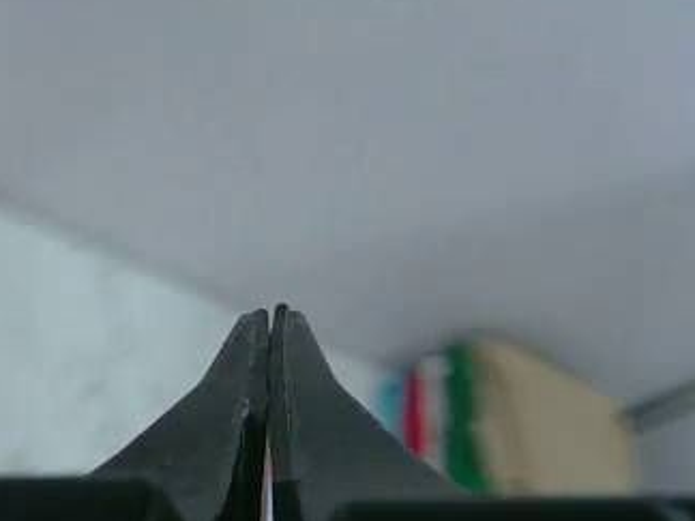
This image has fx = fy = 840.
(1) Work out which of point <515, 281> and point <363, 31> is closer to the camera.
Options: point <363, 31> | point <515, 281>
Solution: point <363, 31>
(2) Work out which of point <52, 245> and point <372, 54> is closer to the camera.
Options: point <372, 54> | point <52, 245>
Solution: point <372, 54>
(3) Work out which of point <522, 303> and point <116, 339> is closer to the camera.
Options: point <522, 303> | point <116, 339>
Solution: point <116, 339>
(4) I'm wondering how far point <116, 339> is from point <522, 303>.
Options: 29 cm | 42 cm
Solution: 42 cm
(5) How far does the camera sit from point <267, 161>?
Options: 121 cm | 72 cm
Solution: 72 cm
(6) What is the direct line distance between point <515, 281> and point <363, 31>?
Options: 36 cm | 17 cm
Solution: 36 cm
